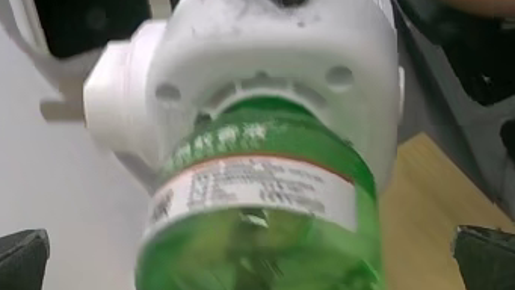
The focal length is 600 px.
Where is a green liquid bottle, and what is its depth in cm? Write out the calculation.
Position in the image: (259, 265)
Edges: (148, 229), (378, 229)
Size in the image = 378 - 148 = 230 px
True size ≈ 3.7 cm
Distance = focal length × true size / size in the image = 600 × 3.7 / 230 = 9.7 cm
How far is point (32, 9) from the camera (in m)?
0.19
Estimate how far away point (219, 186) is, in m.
0.09
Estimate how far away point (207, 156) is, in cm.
9.9
